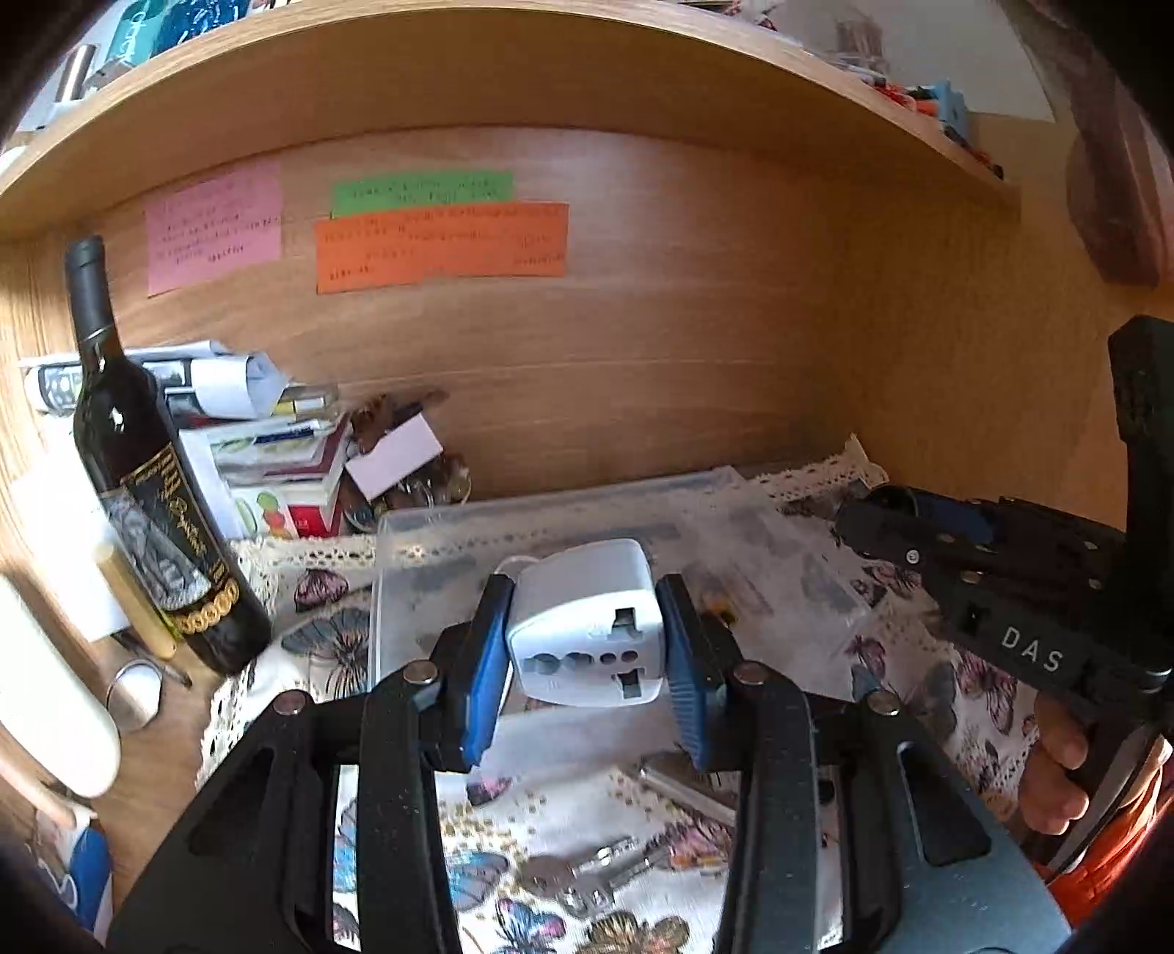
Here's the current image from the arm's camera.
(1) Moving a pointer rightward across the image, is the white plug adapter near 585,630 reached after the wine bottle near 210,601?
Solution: Yes.
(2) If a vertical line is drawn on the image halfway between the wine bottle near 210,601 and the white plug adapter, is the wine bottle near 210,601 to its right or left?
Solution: Left.
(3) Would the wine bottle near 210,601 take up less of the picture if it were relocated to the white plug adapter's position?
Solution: No.
